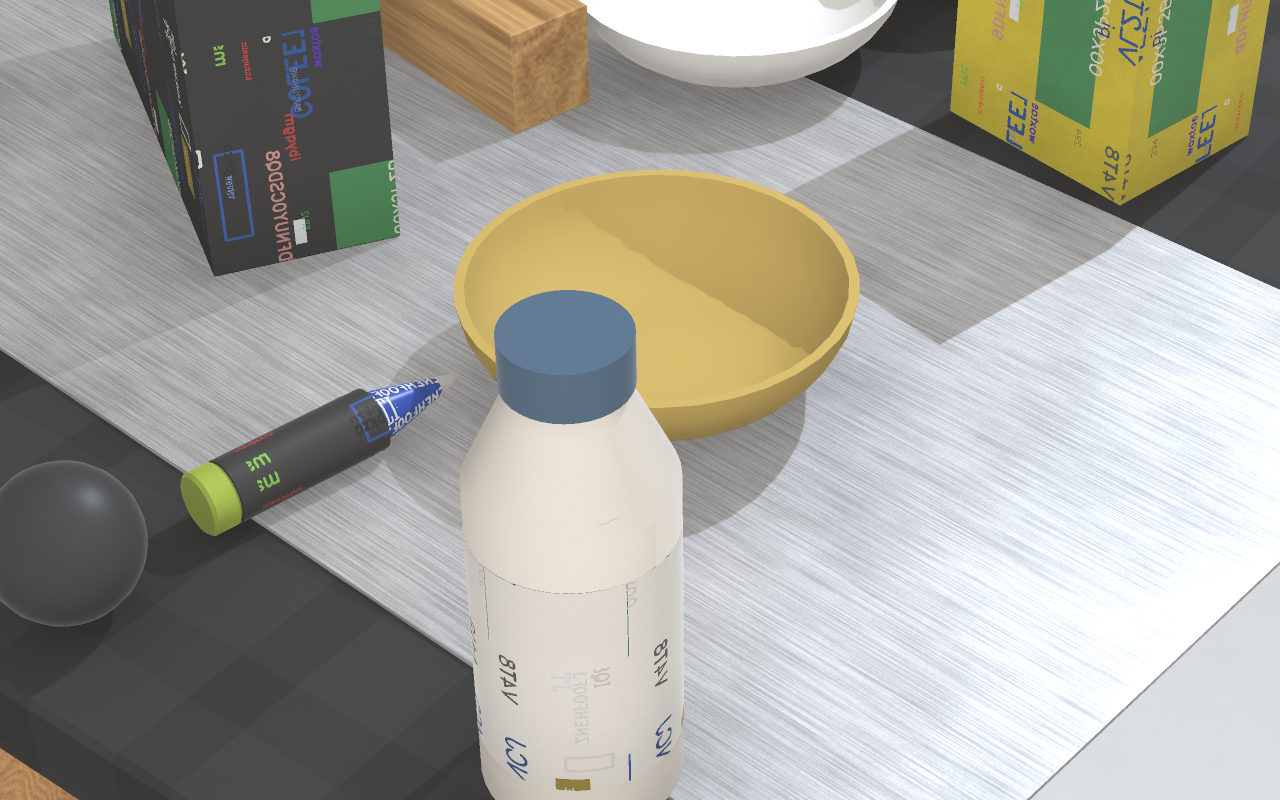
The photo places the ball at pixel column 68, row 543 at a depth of 0.624 m.
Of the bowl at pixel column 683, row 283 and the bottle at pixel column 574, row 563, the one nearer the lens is the bottle.
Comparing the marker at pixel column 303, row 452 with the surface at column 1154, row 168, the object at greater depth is the surface at column 1154, row 168.
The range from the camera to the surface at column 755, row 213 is 0.747 m.
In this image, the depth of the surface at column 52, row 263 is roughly 0.776 m.
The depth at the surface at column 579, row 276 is 0.750 m.
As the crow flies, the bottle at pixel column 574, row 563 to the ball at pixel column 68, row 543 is 0.154 m.
